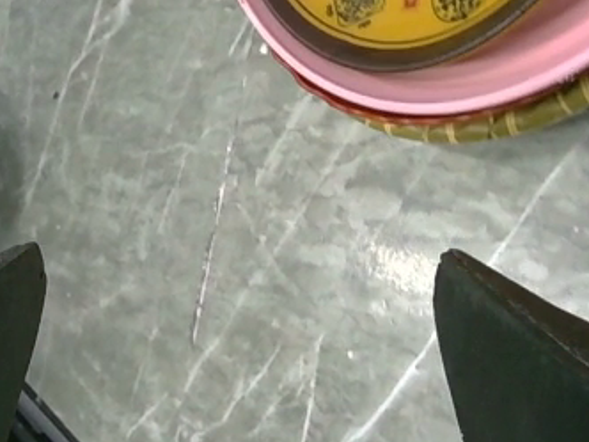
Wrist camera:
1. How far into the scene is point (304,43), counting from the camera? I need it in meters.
Estimated at 0.239 meters.
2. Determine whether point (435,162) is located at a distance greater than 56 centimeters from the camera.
no
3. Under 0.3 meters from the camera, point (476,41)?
yes
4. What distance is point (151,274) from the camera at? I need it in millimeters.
Point (151,274) sits about 372 millimeters away.
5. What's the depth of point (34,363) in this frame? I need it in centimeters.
Around 47.0 centimeters.
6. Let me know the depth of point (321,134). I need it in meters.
0.286 meters, roughly.
